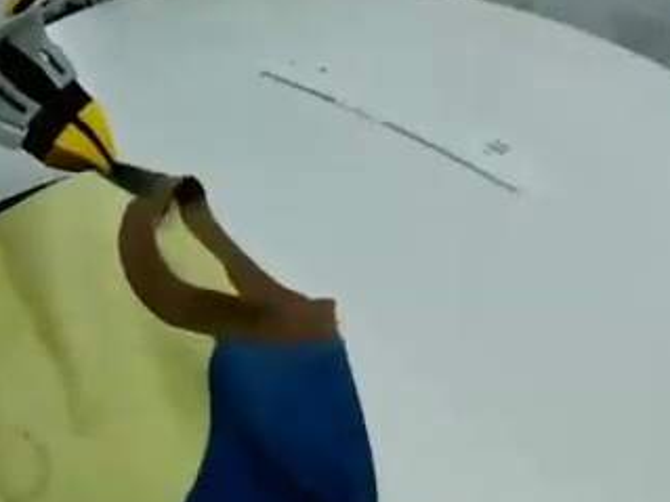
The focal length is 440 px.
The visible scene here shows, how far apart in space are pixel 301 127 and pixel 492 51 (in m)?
0.305

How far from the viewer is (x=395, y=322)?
18.1cm

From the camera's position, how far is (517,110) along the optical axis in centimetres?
34.3

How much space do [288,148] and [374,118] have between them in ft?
0.239

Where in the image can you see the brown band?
(196, 280)

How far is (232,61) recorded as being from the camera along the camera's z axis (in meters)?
0.462

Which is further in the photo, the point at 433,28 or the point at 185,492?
the point at 433,28

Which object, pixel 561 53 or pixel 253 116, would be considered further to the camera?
pixel 561 53

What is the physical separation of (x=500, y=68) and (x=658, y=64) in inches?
16.50

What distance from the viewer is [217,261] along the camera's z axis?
0.661 feet

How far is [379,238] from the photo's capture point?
0.221 meters

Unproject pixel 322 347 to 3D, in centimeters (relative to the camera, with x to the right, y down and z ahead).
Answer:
(-0.5, 3.6, 16.3)

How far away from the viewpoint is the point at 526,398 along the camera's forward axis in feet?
0.493

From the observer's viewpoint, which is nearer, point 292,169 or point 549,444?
point 549,444

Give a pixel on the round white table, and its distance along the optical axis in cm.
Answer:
[668, 374], 15.1 cm

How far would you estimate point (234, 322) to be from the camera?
17.1 centimetres

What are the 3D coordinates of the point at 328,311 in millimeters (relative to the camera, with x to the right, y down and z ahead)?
(-3, 25, 178)

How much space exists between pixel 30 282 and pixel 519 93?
401 mm

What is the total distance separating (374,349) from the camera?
0.559 feet
